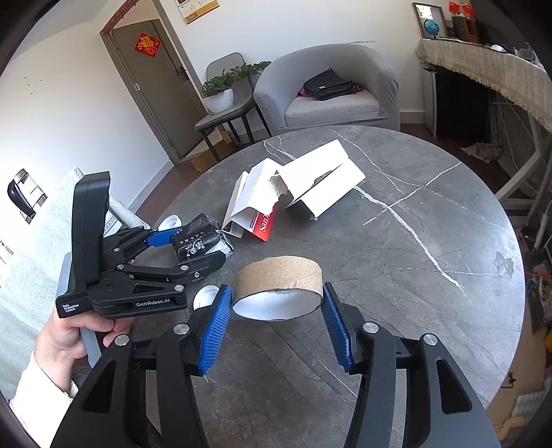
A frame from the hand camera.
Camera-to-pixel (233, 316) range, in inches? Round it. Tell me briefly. About 7 in from the camera.
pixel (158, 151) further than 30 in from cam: Yes
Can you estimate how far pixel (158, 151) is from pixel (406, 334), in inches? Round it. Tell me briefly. 102 in
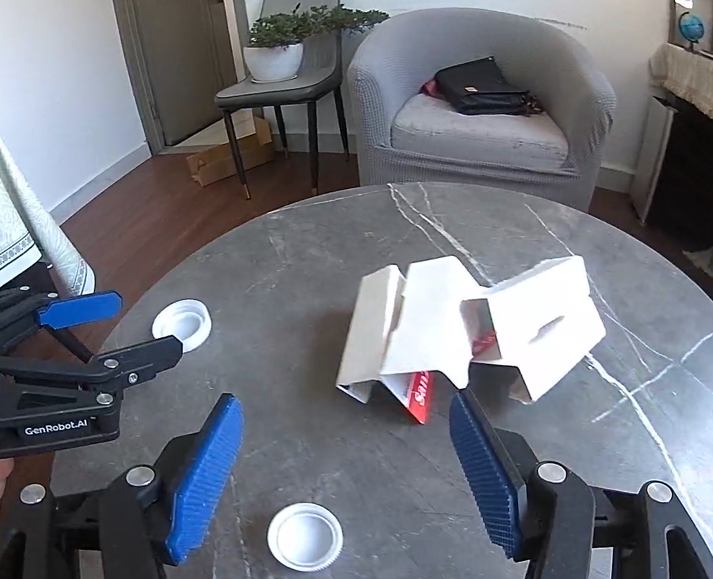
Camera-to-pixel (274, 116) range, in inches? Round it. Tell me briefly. About 68 in from the camera.
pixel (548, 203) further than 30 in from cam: No
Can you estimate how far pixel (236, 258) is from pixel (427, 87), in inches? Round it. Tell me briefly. 46 in
